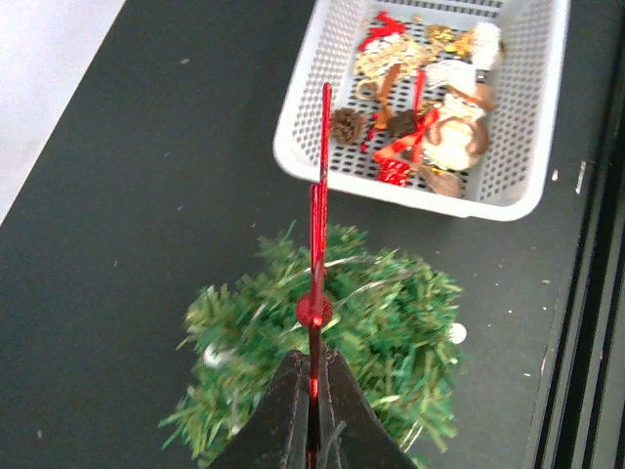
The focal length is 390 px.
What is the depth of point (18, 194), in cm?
52.5
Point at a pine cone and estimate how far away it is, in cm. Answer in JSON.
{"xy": [346, 119], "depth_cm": 46.4}
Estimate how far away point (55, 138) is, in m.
0.543
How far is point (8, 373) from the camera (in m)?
0.463
